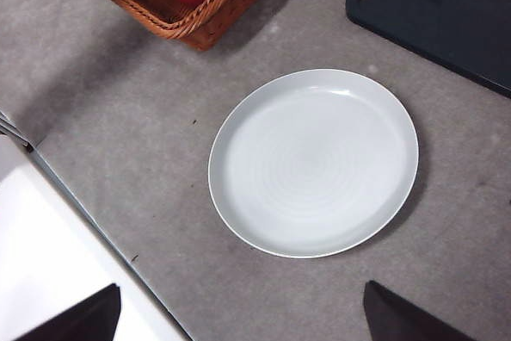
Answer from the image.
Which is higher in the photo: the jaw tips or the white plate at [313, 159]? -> The white plate at [313, 159]
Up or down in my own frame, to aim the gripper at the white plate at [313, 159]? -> down
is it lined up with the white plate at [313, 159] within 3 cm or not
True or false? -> False
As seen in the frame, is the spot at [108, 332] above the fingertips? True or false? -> False
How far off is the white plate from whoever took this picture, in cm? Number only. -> 35.8
